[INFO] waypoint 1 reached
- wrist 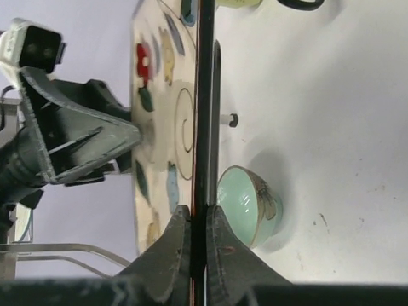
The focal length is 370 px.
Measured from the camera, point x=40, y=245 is 0.449 m away.
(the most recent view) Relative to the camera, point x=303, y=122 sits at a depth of 0.465 m.
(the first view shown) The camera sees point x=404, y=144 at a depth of 0.328 m.
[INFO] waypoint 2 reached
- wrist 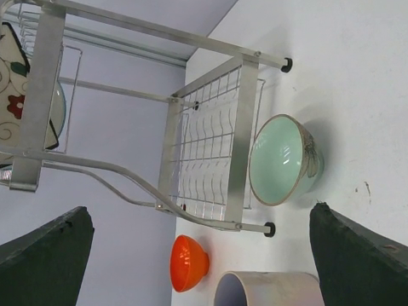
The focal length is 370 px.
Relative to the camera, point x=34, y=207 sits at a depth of 0.865 m.
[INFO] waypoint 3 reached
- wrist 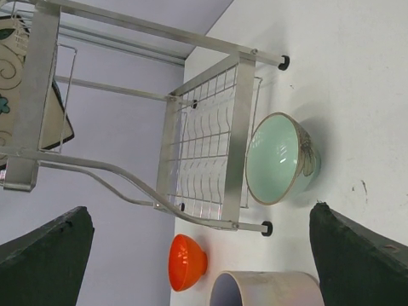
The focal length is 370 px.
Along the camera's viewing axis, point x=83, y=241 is 0.135 m out.
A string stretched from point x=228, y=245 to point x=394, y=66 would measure 0.399 m.
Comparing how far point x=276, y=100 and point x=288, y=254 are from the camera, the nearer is point x=288, y=254.
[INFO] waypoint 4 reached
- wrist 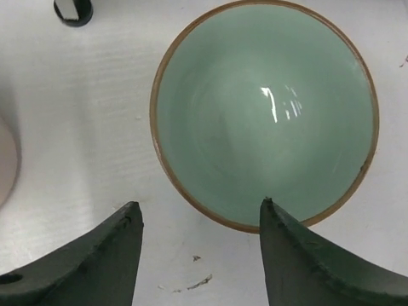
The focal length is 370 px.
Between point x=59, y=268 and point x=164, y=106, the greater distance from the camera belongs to point x=164, y=106.
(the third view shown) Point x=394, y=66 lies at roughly 0.394 m from the camera.
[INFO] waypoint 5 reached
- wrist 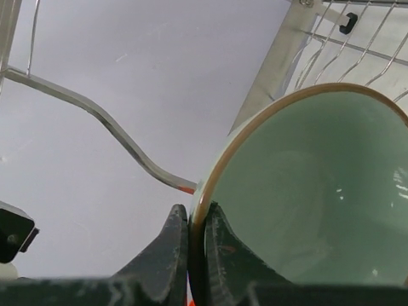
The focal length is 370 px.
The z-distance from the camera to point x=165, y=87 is 0.556 m.
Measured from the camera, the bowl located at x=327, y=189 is 0.179 m away.
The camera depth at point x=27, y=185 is 0.549 m.
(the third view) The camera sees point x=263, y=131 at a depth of 0.515 m.
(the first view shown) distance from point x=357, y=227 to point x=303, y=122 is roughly 0.151 m
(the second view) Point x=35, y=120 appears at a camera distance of 0.437 m.
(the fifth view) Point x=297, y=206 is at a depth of 0.177 m.
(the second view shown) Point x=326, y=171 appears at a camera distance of 0.473 m.
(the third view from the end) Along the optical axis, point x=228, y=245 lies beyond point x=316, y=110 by 0.153 m.
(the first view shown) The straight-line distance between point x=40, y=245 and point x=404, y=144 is 0.420 m.
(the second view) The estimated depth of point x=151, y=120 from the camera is 1.037 m.
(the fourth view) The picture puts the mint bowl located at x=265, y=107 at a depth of 0.225 m.
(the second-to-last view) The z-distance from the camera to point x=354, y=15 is 0.267 m.
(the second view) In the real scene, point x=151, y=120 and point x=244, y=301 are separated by 0.690 m, point to point.
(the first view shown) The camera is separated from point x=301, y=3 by 0.393 m.
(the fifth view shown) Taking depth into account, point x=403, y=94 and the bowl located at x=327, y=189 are 0.152 m apart.
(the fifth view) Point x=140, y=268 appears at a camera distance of 0.083 m.
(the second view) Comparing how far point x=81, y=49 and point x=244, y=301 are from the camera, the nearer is point x=244, y=301.
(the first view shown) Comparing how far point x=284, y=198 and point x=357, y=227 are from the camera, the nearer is point x=357, y=227.
